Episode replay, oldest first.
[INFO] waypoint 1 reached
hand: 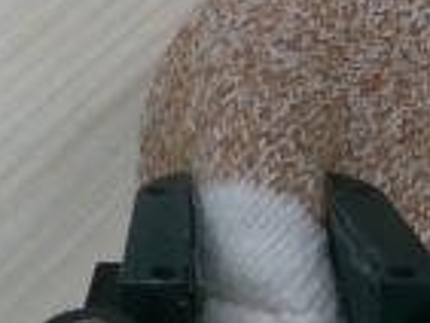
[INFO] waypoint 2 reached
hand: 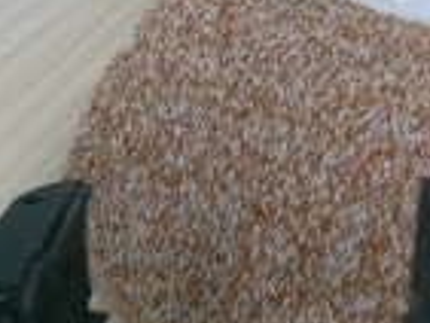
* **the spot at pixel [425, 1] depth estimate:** 17.3 centimetres
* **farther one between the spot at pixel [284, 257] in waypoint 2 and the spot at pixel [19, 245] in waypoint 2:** the spot at pixel [284, 257] in waypoint 2
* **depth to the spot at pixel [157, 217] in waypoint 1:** 8.9 centimetres
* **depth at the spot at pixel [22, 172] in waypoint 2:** 20.6 centimetres
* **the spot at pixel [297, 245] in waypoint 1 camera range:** 9.1 centimetres
